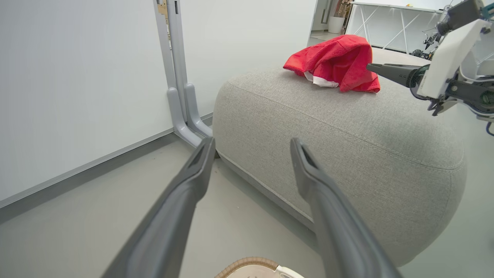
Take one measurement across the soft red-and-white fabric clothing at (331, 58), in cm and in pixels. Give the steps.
Actual size ≈ 9.5 cm
Edges: (331, 86), (332, 39)
Size in the image = √((332 - 331)² + (86 - 39)²) = 47 px
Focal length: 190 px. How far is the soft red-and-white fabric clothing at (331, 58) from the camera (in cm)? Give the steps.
Depth = focal length · actual size / size in the image = 190 · 9.5 / 47 = 38.4 cm
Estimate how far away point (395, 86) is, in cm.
43.3
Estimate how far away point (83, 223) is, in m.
0.48
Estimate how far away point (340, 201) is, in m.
0.07
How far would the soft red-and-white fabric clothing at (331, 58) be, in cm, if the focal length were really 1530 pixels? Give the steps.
Depth = focal length · actual size / size in the image = 1530 · 9.5 / 47 = 309.3 cm
